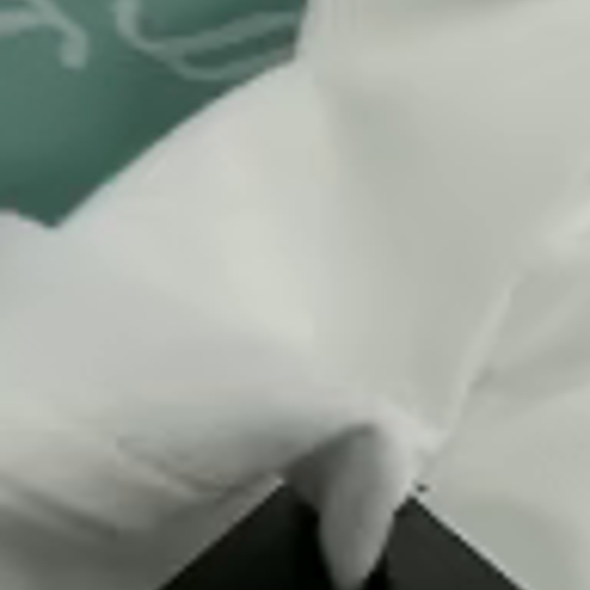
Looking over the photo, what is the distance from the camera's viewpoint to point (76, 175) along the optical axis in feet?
0.537

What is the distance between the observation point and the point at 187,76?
6.53 inches

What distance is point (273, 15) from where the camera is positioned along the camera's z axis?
0.550 feet

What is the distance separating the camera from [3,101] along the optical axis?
0.516 feet
